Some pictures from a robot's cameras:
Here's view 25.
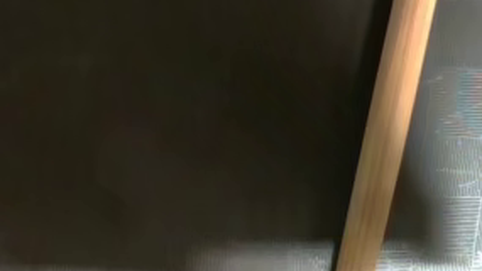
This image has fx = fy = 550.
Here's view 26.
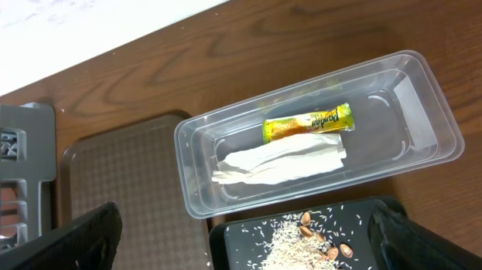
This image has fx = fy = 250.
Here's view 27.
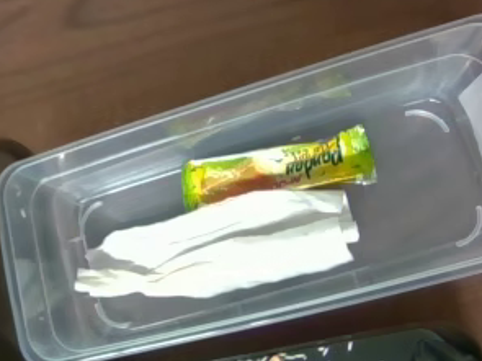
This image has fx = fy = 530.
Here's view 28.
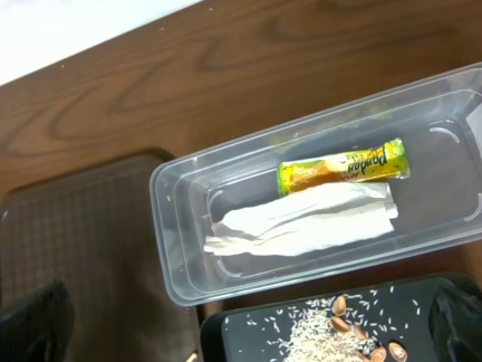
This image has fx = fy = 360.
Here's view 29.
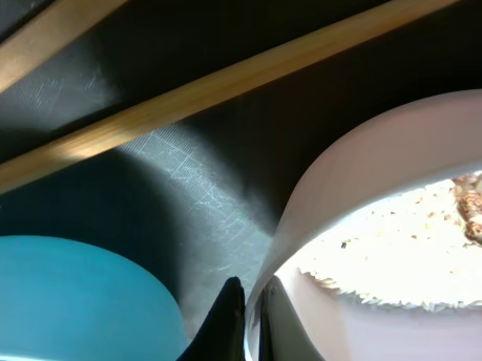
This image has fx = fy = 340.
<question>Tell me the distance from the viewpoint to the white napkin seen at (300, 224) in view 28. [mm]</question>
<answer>367 millimeters.</answer>
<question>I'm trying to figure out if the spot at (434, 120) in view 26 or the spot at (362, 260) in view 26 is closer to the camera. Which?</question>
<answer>The spot at (434, 120) in view 26 is nearer.</answer>
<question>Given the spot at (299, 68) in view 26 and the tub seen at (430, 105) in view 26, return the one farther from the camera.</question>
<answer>The spot at (299, 68) in view 26 is the more distant one.</answer>
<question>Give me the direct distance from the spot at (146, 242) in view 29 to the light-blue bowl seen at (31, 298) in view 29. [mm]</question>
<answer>Approximately 40 millimeters.</answer>
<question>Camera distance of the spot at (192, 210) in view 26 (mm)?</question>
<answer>Around 324 millimeters.</answer>
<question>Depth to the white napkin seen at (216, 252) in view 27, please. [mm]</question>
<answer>The depth is 371 millimeters.</answer>
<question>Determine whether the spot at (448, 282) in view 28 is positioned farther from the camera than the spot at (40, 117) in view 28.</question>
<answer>no</answer>
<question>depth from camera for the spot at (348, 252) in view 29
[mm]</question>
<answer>Somewhere near 127 millimeters.</answer>
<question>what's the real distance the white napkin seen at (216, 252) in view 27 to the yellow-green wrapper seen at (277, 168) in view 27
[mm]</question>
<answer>Roughly 71 millimeters in a straight line.</answer>
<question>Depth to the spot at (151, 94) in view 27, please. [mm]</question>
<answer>I'd say 429 millimeters.</answer>
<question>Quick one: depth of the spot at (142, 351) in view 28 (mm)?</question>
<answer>424 millimeters or so.</answer>
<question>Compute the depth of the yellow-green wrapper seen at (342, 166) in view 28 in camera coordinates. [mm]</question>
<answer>367 millimeters.</answer>
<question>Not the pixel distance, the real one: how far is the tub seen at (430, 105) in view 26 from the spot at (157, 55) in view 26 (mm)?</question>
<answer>That's roughly 456 millimeters.</answer>
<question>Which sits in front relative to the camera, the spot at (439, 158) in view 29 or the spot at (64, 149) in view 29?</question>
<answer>The spot at (439, 158) in view 29 is the nearer one.</answer>
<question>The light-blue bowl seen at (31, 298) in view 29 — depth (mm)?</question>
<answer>91 millimeters, roughly.</answer>
